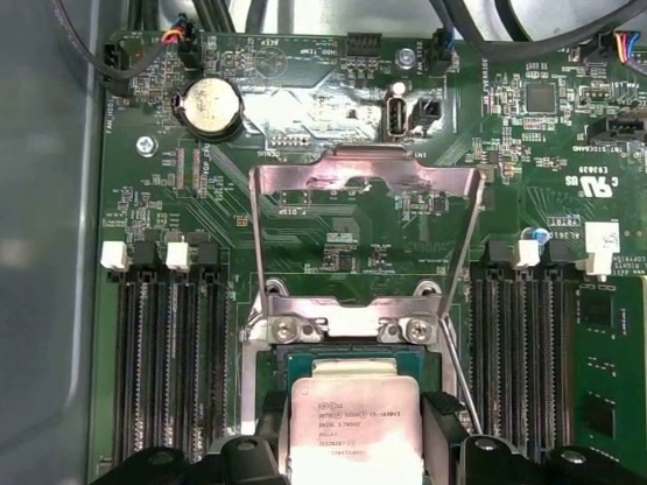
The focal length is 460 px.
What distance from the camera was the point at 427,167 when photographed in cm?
17.0

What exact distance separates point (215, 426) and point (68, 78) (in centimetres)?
12.6

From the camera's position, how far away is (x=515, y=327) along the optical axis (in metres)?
0.16

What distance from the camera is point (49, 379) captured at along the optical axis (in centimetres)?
14.1

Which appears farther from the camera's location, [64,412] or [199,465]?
[64,412]

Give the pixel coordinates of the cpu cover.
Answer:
[364,163]

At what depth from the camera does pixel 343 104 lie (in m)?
0.17

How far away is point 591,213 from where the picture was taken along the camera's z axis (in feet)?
0.56

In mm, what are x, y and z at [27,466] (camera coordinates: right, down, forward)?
(-83, 63, 131)

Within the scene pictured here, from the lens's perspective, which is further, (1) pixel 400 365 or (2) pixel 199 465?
(1) pixel 400 365

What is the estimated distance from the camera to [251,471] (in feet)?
0.32

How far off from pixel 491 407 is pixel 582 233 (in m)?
0.07

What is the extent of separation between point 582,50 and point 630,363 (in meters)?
0.12

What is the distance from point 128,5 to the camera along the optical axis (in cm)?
18.5

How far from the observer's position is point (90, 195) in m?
0.16

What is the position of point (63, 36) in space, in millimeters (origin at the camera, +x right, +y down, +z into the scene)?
(-82, -65, 144)

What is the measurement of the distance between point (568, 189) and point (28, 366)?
0.616ft

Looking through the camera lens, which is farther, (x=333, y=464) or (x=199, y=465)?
(x=333, y=464)
